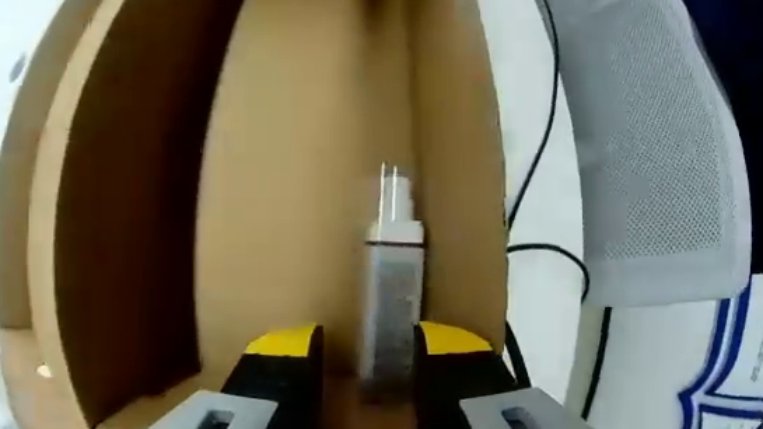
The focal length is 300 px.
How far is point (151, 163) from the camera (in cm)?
11.8
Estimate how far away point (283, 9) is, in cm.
17.5
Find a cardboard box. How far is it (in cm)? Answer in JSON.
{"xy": [272, 56], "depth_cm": 16.8}
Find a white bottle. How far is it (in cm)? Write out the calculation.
Location: (394, 246)
Opposite edges: (366, 280), (422, 283)
Span in the image = √((422 - 366)² + (283 - 280)²) = 56 px
Actual span ≈ 2.6 cm
Distance from the camera = focal length × actual span / span in the image = 300 × 2.6 / 56 = 13.9 cm
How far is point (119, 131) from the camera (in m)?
0.091
